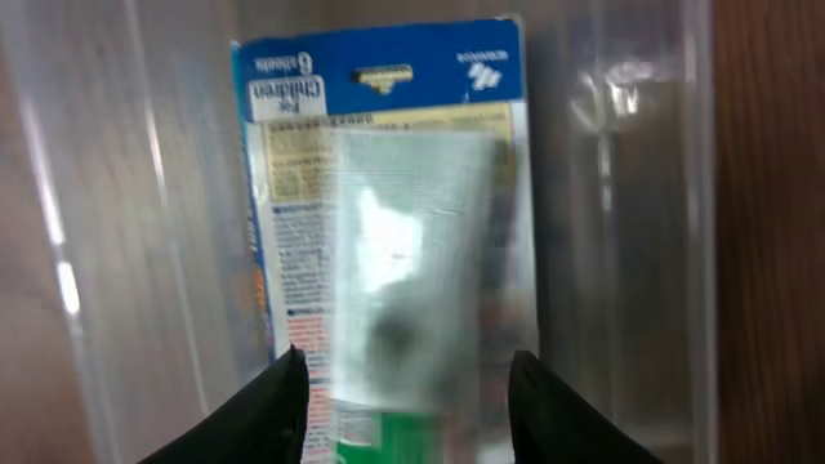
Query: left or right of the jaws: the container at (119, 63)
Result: left
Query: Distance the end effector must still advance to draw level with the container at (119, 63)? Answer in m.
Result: 0.113 m
